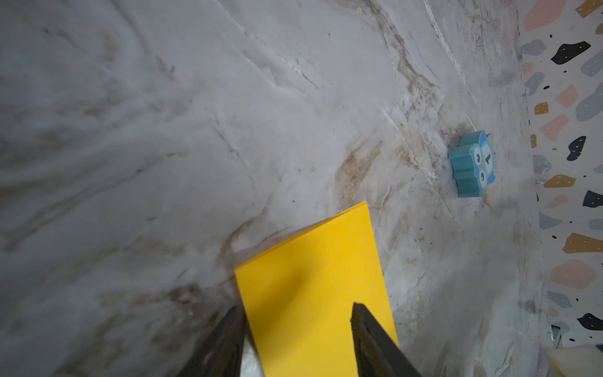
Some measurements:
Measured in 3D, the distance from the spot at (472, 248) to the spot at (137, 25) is 0.325 m.
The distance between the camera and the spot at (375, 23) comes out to 0.163 m.
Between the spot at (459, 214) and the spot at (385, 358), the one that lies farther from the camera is the spot at (459, 214).
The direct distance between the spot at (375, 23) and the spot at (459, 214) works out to 0.191 m.
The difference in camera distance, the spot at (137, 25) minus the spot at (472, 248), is -0.156 m.
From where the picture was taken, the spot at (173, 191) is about 0.086 m away.
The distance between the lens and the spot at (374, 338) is 0.072 m.
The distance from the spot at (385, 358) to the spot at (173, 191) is 0.093 m.
